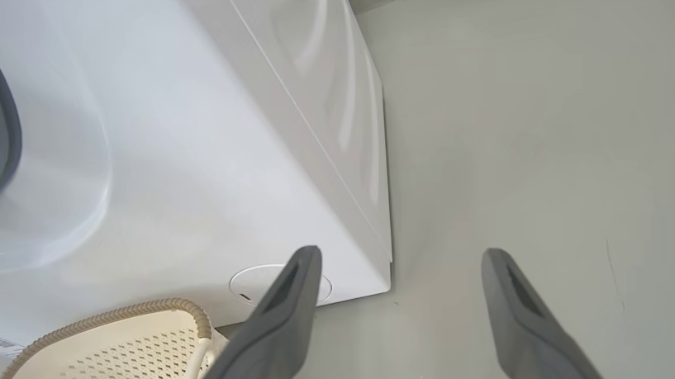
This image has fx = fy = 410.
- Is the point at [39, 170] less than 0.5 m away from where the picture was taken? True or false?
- true
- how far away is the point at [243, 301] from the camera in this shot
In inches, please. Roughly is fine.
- around 17 in
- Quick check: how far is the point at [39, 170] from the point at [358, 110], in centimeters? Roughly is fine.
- around 28 cm
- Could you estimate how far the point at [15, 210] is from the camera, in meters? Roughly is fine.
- around 0.35 m
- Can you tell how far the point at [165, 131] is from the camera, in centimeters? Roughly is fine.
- around 26 cm
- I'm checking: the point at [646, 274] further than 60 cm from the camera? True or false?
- false
